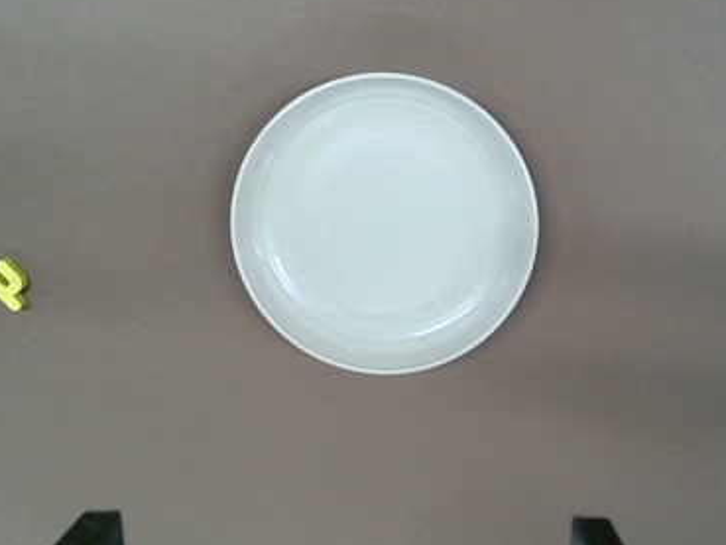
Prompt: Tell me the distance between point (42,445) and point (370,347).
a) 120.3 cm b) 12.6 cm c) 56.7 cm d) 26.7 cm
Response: d

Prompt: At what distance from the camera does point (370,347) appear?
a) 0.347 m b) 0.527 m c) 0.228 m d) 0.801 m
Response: b

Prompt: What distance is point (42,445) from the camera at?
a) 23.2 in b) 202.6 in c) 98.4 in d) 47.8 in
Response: a

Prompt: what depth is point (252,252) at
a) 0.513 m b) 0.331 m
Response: a

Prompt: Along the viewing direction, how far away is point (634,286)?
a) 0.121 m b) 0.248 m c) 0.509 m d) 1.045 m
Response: c

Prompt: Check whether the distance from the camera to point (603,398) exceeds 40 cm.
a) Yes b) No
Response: a

